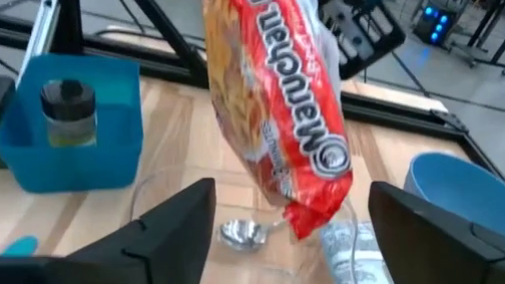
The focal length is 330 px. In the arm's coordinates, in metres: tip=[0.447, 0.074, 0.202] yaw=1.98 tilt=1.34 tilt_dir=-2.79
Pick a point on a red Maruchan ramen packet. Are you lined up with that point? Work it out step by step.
Red Maruchan ramen packet: at (280, 119)
Going straight down, the gripper lands at: (295, 193)
Offset right in the picture ≈ -0.010 m
Offset up in the picture ≈ 0.012 m
Picture right, in the arm's axes = (cos(yaw), sin(yaw)) = (cos(1.98), sin(1.98)) = (-0.398, 0.917)
Picture up, in the arm's axes = (-sin(yaw), cos(yaw)) = (-0.917, -0.398)
Move = offset right * picture right + offset up * picture up = -0.010 * (-0.398, 0.917) + 0.012 * (-0.917, -0.398) = (-0.007, -0.014) m
Goal = tip + move = (0.447, 0.074) + (-0.007, -0.014) = (0.440, 0.060) m
Distance to move = sqrt((-0.007)^2 + (-0.014)^2) = 0.016 m
Lined up (within 0.02 m)? 0.016 < 0.02, so yes
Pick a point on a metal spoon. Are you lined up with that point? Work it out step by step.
Metal spoon: at (241, 233)
Going straight down, the gripper lands at: (295, 193)
Offset right in the picture ≈ 0.009 m (measured parallel to the ground, though from here the point appears left of the landing spot)
Offset up in the picture ≈ 0.140 m (measured parallel to the ground, though from here the point appears below the landing spot)
Picture right, in the arm's axes = (cos(yaw), sin(yaw)) = (cos(1.98), sin(1.98)) = (-0.398, 0.917)
Picture up, in the arm's axes = (-sin(yaw), cos(yaw)) = (-0.917, -0.398)
Move = offset right * picture right + offset up * picture up = 0.009 * (-0.398, 0.917) + 0.140 * (-0.917, -0.398) = (-0.132, -0.047) m
Goal = tip + move = (0.447, 0.074) + (-0.132, -0.047) = (0.315, 0.027) m
Distance to move = sqrt((-0.132)^2 + (-0.047)^2) = 0.140 m
Lined up (within 0.02 m)? 0.140 >= 0.02, so no
